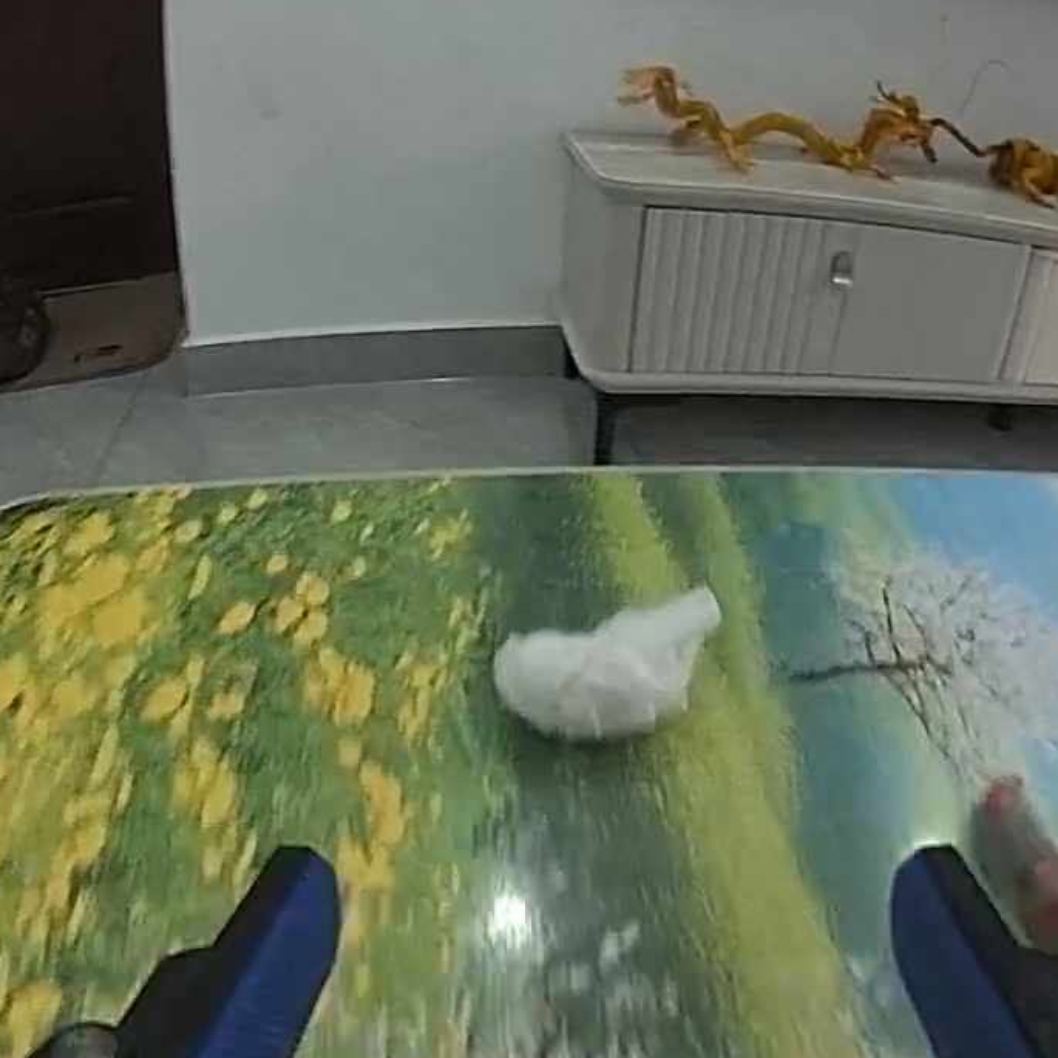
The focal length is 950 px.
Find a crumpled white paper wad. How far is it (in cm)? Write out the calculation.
Location: (609, 671)
Endpoints: (503, 704), (702, 652)
Apparent size = sqrt((702 - 503)^2 + (704 - 652)^2) = 206 px
Physical size: about 5.9 cm
Distance = focal length * physical size / apparent size = 950 * 5.9 / 206 = 27.2 cm
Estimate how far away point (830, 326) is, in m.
1.238
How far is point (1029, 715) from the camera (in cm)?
30.2
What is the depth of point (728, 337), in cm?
122.2
